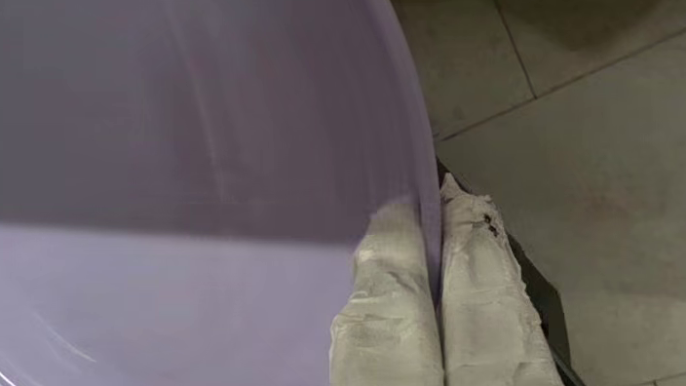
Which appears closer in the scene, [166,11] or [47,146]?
[166,11]

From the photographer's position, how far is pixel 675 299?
62.0 centimetres

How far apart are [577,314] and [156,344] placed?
573 millimetres

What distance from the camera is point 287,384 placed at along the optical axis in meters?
0.17

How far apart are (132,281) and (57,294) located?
2.8cm

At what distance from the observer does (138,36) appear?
163mm

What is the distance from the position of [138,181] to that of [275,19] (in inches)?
2.66

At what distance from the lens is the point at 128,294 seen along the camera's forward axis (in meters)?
0.19

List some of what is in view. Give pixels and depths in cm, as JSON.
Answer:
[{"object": "plate", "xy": [76, 214], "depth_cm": 19.2}]

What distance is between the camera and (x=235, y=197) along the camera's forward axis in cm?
16.8

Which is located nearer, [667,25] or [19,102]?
[19,102]

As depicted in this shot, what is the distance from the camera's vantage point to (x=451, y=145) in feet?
2.26

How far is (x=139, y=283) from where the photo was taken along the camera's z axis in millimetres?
190

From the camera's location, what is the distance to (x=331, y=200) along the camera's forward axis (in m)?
0.15

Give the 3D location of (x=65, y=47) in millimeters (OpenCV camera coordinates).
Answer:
(-73, -38, 173)

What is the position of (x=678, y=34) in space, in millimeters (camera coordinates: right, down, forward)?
(314, -148, 580)

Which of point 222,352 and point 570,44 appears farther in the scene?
point 570,44

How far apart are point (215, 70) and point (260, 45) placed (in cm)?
1.6
